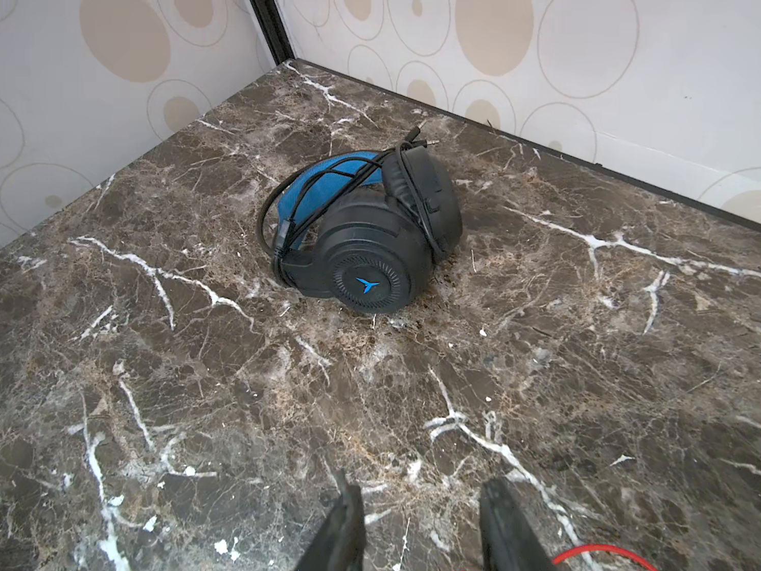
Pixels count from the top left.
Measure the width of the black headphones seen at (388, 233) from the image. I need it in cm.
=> About 17.2 cm
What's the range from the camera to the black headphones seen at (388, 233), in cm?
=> About 26.1 cm
